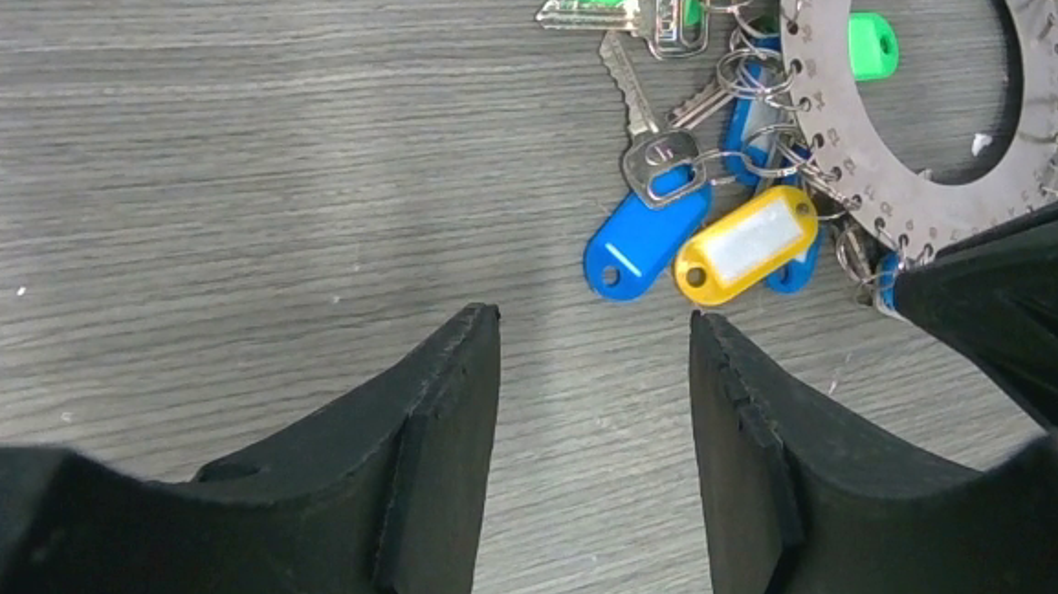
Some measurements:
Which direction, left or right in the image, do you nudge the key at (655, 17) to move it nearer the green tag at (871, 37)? right
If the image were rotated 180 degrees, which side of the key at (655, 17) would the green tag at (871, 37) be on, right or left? left
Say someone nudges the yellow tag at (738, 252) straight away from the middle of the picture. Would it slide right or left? right
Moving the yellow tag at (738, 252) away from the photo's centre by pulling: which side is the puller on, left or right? right
